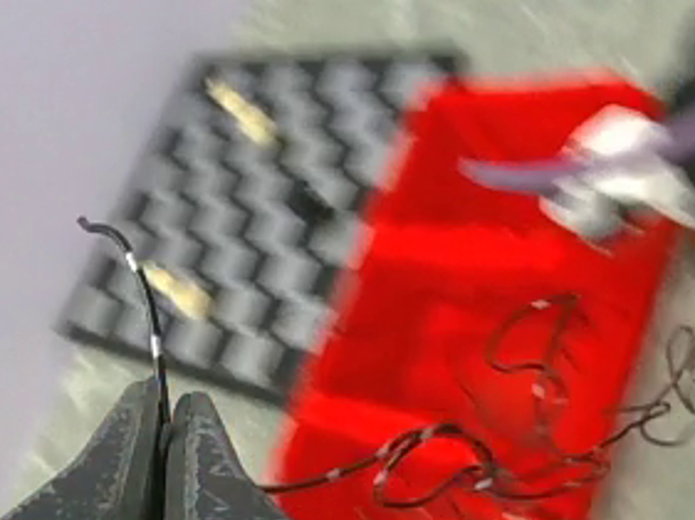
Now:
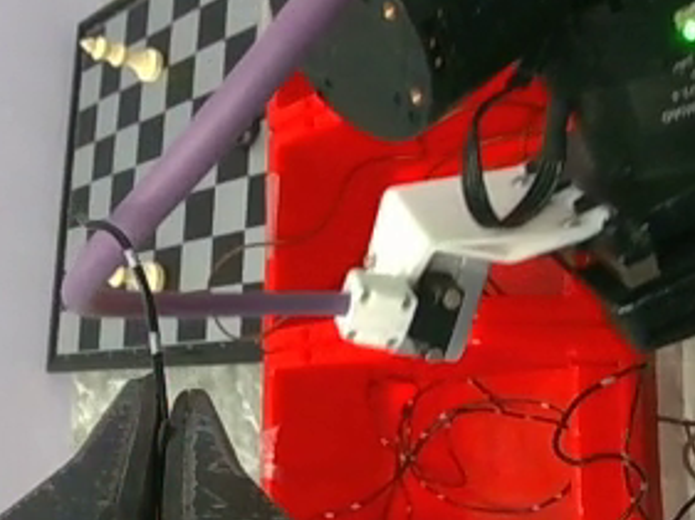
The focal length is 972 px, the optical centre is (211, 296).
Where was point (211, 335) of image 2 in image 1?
[226, 365]
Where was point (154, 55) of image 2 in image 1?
[262, 117]
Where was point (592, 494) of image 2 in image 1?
out of view
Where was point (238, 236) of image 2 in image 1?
[282, 296]
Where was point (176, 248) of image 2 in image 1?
[220, 282]
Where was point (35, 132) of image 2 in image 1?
[125, 128]
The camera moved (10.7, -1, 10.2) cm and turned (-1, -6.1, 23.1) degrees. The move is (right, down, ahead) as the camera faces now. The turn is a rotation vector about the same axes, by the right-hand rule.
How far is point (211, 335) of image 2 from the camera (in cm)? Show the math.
Same point in image 1: (226, 365)
Lens distortion: small
Corrected for the turn = (226, 365) rotated by (1, 6.1, -23.1) degrees = (350, 317)
Disparity in x = 350 - 211 = 139 px
Pixels from centre = 350 - 211 = 139 px
Depth = (focal length * move right - pixels from centre * move ahead) / disparity = (972 * 10.7 - 139 * 10.2) / 139 = (10400.4 - 1417.8) / 139 = 8982.6 / 139 = 64.6 cm
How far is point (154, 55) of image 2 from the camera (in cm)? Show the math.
Same point in image 1: (262, 117)
Lens distortion: small
Corrected for the turn = (262, 117) rotated by (1, 6.1, -23.1) degrees = (285, 72)
Disparity in x = 285 - 154 = 131 px
Pixels from centre = 285 - 211 = 74 px
Depth = (focal length * move right - pixels from centre * move ahead) / disparity = (972 * 10.7 - 74 * 10.2) / 131 = (10400.4 - 754.8) / 131 = 9645.6 / 131 = 73.6 cm
